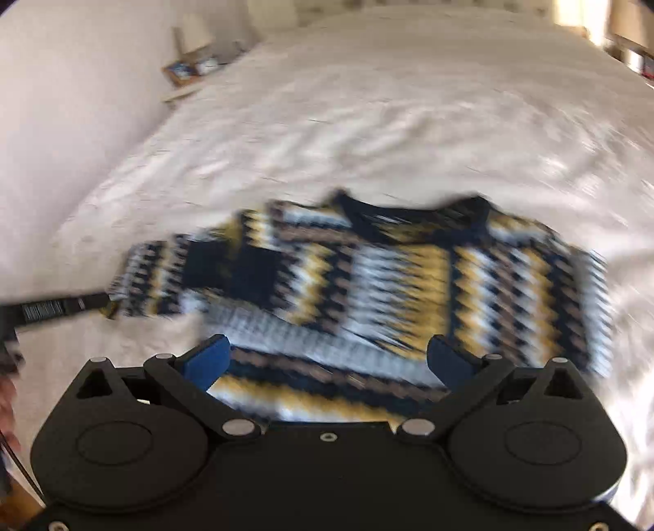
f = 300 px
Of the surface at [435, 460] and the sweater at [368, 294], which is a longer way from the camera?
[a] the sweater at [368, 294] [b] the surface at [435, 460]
[a]
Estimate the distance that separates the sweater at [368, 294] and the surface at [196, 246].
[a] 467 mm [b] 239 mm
[b]
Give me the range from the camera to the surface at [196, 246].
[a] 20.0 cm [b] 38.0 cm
[b]
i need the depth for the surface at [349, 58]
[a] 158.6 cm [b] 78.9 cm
[b]
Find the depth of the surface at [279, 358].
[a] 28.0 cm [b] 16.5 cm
[a]
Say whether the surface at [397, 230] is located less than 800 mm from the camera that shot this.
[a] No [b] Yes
[b]
